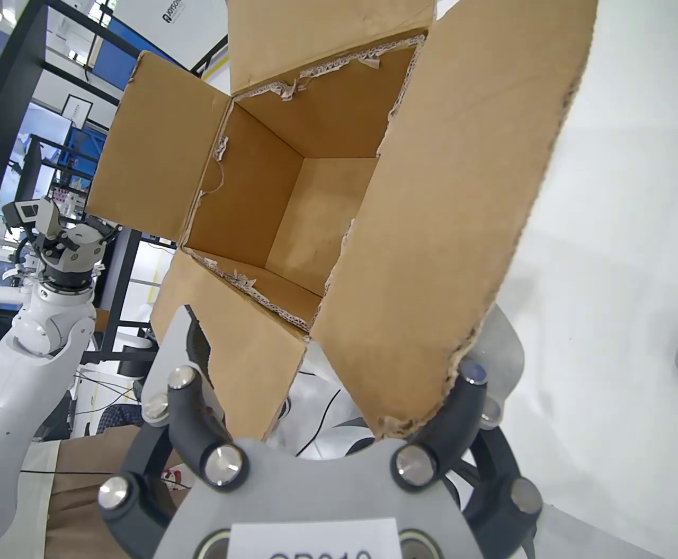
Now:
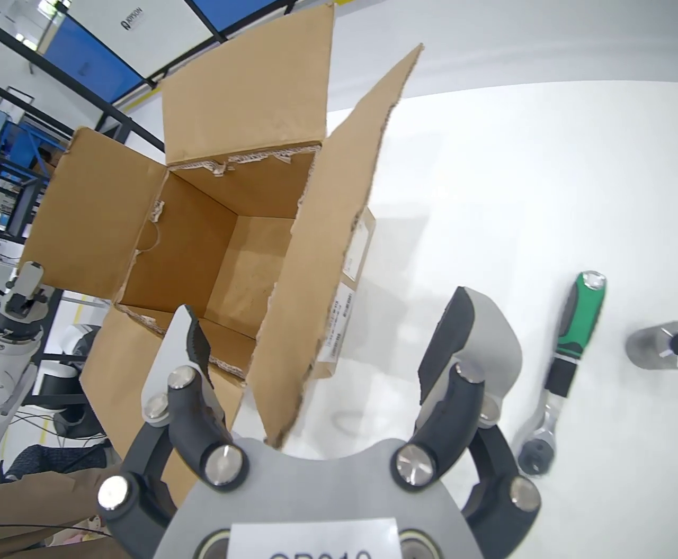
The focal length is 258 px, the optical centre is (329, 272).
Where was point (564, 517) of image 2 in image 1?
out of view
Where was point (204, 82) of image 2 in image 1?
out of view
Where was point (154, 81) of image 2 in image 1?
[199, 72]
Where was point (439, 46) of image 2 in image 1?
out of view
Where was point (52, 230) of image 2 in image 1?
[119, 164]
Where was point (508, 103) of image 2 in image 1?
out of view
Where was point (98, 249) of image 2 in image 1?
[165, 186]
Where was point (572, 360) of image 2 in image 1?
out of view
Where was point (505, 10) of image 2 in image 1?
out of view
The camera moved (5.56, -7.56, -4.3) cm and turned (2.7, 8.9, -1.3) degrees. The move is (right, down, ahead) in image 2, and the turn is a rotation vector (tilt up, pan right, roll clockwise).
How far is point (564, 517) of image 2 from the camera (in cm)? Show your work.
In image 1: out of view, so can't triangulate
Depth by eye ~ 19.8 cm
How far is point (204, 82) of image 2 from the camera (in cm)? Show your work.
In image 1: out of view, so can't triangulate
Depth by eye ~ 33.7 cm
